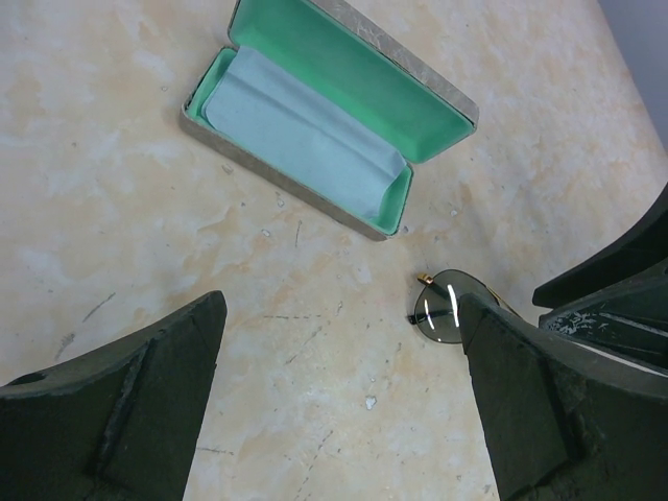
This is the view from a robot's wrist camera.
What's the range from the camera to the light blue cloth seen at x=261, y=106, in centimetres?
Close to 27.0 centimetres.
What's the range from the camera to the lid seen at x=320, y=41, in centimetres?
Close to 23.7 centimetres.
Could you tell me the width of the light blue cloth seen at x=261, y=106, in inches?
2.3 inches, roughly.
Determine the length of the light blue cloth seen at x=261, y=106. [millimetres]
About 135 millimetres, I think.
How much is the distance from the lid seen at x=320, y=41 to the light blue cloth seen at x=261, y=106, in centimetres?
Approximately 5.9 centimetres.
